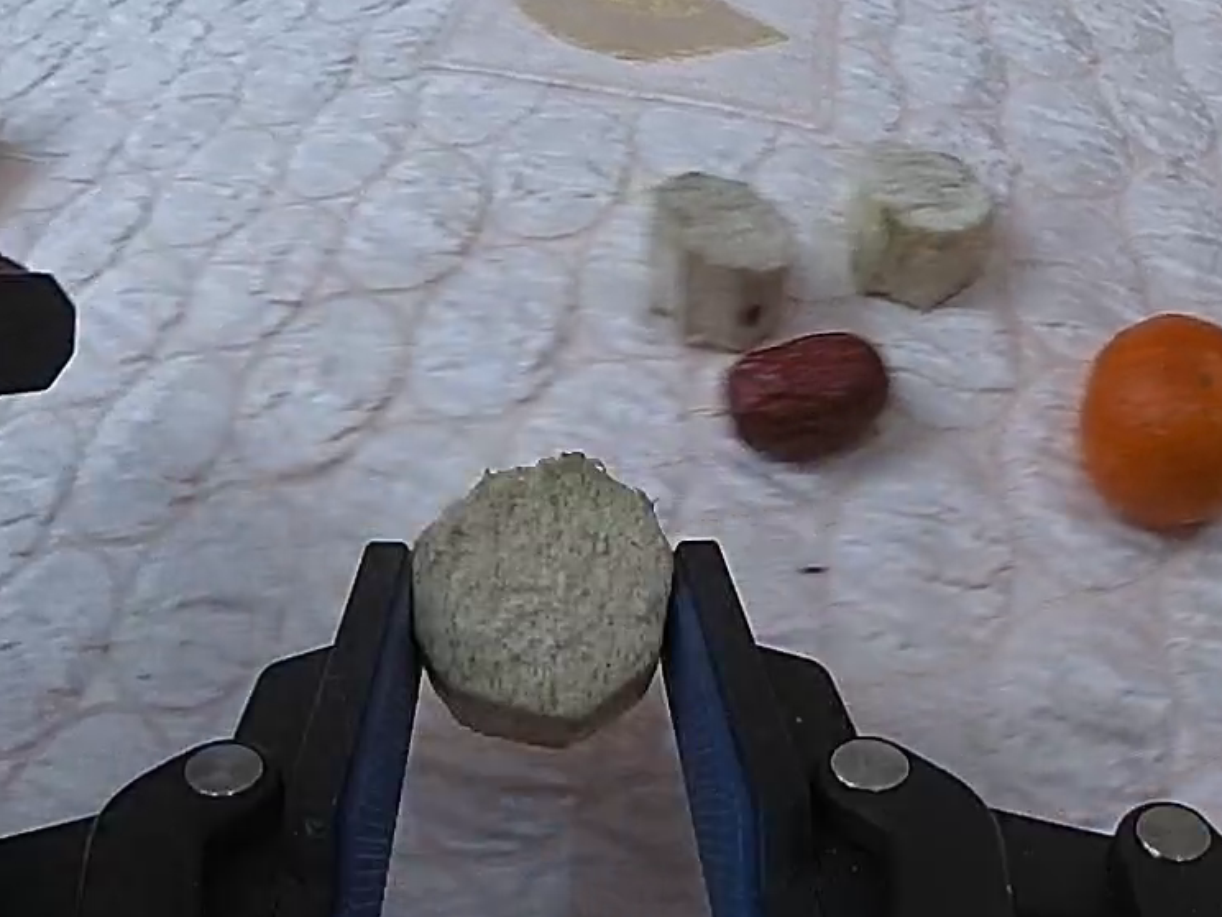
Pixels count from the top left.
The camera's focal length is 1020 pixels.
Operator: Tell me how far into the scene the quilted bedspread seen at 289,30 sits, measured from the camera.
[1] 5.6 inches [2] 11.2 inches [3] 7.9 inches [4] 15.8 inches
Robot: [2]
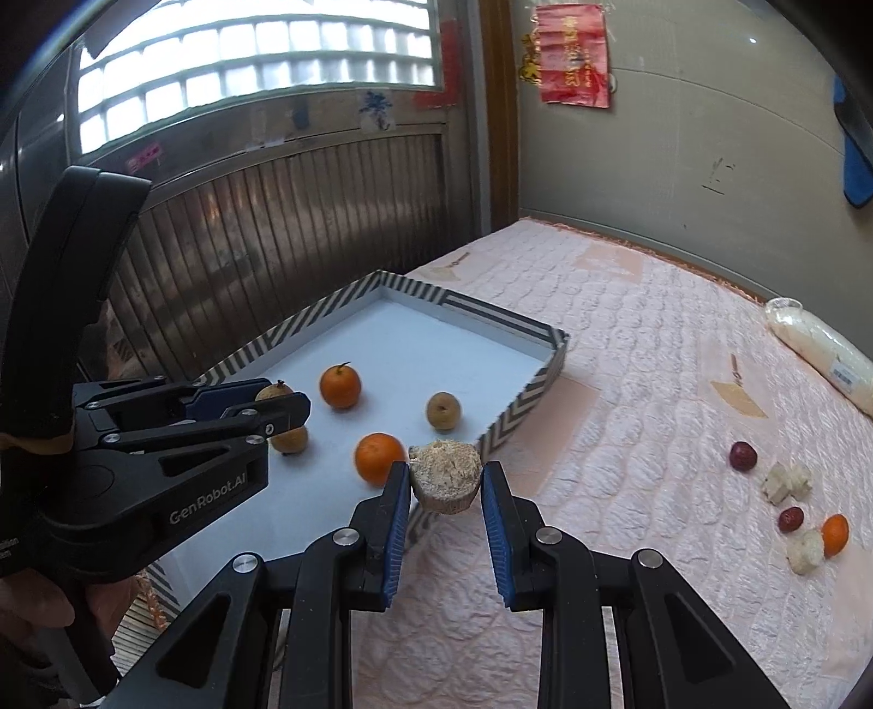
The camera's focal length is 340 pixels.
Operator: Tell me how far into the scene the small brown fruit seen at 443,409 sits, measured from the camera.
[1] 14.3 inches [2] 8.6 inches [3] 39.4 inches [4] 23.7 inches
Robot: [2]
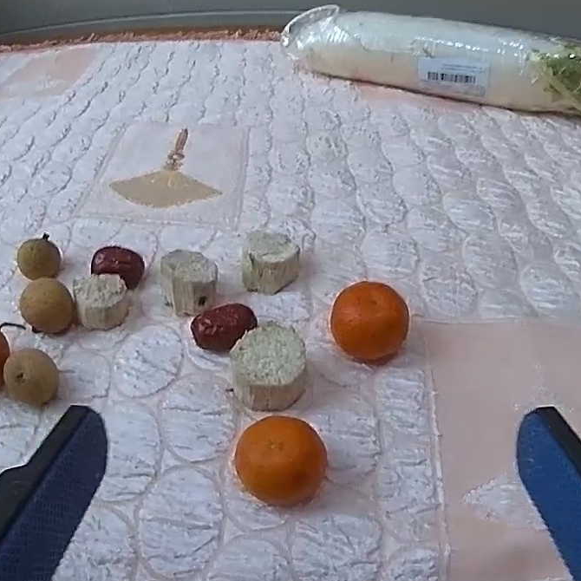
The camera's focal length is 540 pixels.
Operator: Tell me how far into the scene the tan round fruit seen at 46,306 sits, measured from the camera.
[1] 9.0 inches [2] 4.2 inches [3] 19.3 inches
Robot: [1]
